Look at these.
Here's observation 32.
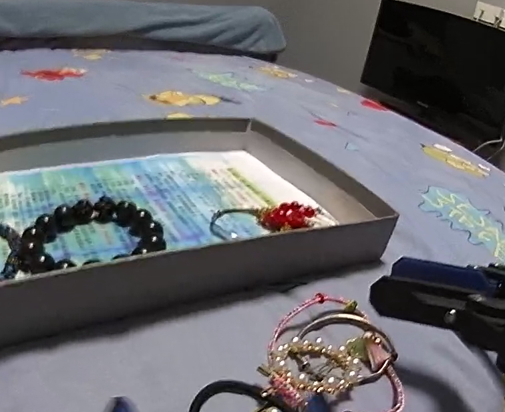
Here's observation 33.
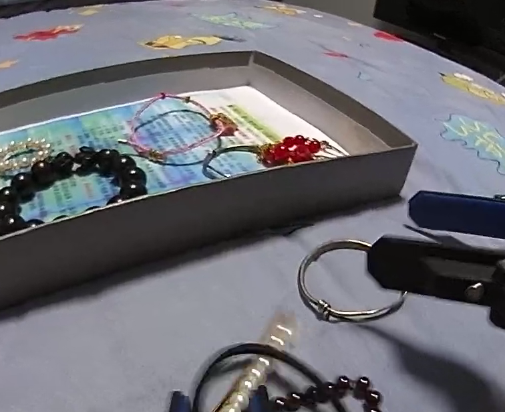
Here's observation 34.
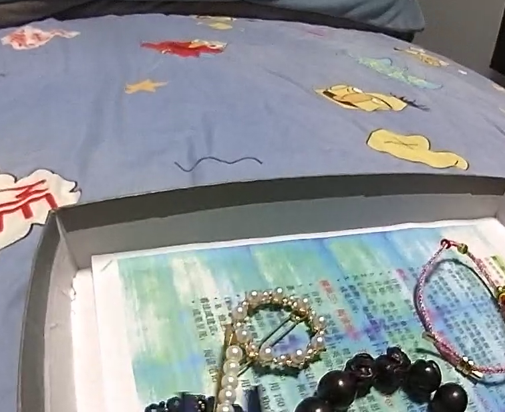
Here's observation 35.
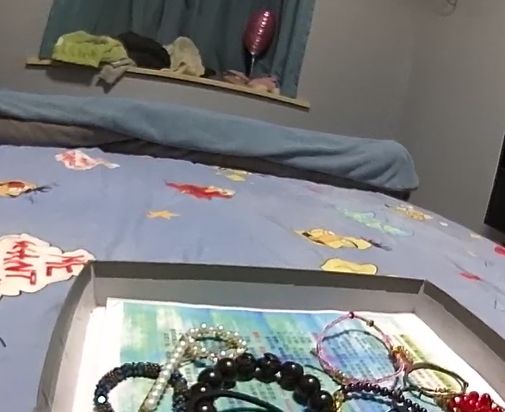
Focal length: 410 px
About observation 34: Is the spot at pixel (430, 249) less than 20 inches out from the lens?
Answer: yes
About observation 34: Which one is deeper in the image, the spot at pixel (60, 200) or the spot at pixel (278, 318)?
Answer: the spot at pixel (60, 200)
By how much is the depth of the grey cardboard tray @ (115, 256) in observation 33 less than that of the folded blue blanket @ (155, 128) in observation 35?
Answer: 37.4 inches
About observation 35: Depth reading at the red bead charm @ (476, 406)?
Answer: 8.3 inches
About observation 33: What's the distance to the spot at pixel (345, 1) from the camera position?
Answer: 76.4 inches
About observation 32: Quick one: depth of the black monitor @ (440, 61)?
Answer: 57.7 inches
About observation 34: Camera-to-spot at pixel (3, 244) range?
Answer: 7.2 inches
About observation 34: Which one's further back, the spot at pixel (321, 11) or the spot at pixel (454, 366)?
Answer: the spot at pixel (321, 11)
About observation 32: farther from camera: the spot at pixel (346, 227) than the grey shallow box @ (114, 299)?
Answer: yes
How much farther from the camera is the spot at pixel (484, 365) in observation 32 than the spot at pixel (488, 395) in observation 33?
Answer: 2.7 inches
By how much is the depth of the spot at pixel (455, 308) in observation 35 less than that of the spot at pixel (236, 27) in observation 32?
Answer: 36.7 inches
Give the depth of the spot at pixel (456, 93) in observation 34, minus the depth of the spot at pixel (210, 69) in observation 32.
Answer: -10.8 inches
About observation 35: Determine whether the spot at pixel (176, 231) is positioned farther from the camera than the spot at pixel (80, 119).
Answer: no
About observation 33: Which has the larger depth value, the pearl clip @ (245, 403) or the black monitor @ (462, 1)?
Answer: the black monitor
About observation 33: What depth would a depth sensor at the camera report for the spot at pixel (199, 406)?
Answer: 4.5 inches
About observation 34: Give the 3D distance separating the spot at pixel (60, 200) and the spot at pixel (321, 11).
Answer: 38.7 inches
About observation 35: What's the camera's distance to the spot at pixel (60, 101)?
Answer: 40.8 inches
